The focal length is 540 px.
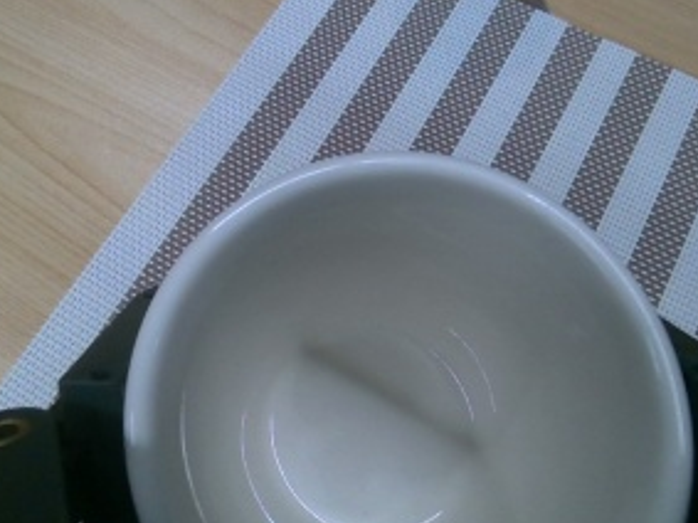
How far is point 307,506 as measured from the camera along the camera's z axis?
0.094m

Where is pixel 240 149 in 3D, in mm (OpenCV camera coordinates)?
(-32, -33, 157)

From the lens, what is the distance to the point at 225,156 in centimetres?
15.6

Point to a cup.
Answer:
[408, 371]

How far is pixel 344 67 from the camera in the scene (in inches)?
6.53

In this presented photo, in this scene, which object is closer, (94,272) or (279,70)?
(94,272)

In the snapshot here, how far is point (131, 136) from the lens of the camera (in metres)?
0.157

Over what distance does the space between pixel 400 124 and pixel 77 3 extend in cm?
11.2

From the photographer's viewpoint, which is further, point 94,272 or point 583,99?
point 583,99

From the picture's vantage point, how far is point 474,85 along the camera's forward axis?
16.5cm

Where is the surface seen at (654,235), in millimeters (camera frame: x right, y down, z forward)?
(85, -7, 153)

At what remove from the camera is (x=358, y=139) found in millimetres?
159

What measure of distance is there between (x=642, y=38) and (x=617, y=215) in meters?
0.063

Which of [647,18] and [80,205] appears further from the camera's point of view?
[647,18]

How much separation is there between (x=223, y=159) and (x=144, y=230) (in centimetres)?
3.1

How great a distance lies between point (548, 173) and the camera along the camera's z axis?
0.157 meters

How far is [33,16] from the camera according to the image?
16.9 cm

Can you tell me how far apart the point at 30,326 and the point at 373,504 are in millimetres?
103
